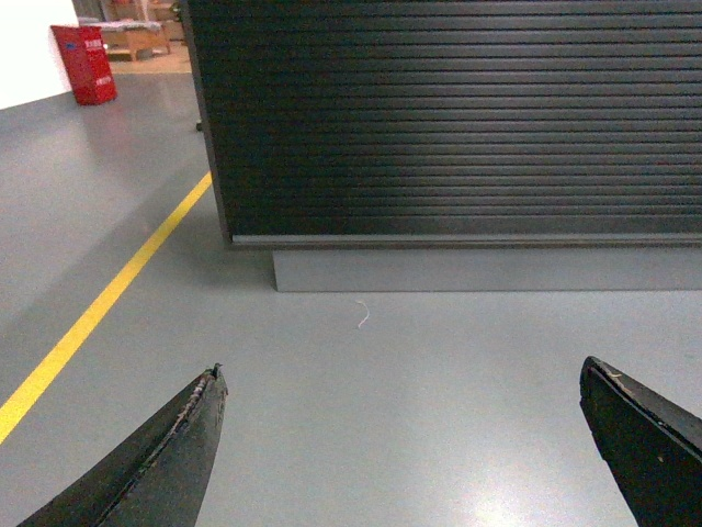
Is the surface at (684, 228) nearer to the point the photo was taken from than the surface at (453, 62)?
No

Is the surface at (376, 66) nearer to the point the photo was taken from than the surface at (431, 507)?
No

What is the depth value of the surface at (544, 27)? Round it.
77 cm

From where this photo was taken, how far away is the surface at (438, 41)? Round it.
78 cm

How far apart are the surface at (438, 41) and the surface at (453, 62) in real space, point to point? Round it.
5 cm

Estimate depth: the surface at (341, 445). Round it.
78 cm

